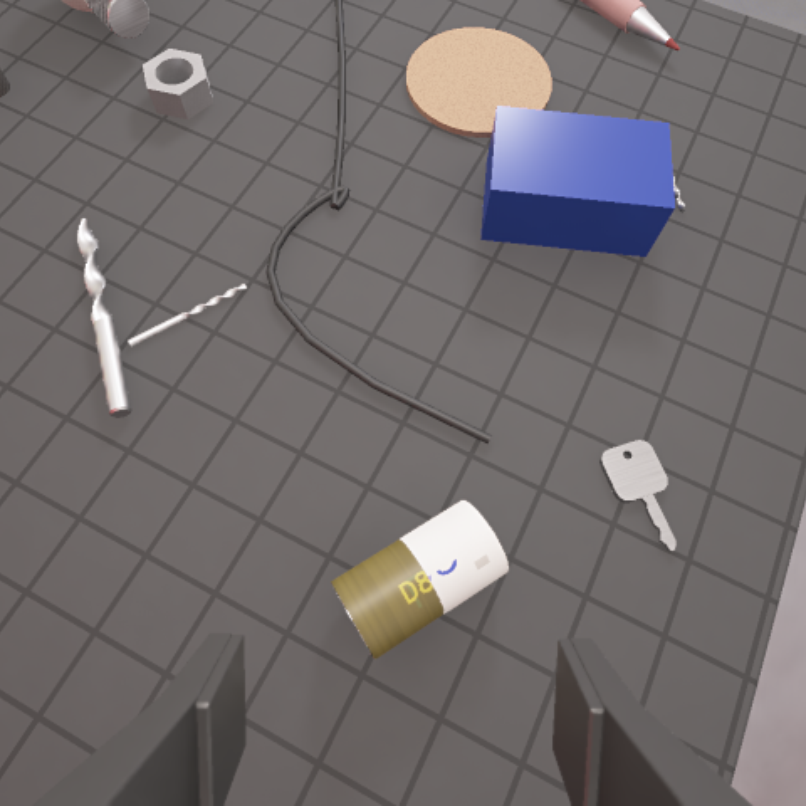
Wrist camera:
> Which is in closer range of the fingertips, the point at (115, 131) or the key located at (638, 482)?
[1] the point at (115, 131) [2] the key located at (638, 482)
2
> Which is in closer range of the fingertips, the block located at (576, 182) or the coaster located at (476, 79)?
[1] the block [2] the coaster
1
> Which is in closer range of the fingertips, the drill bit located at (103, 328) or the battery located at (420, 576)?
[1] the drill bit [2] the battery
2
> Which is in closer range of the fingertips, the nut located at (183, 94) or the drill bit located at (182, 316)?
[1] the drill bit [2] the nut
1
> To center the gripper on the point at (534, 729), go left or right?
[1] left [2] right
2
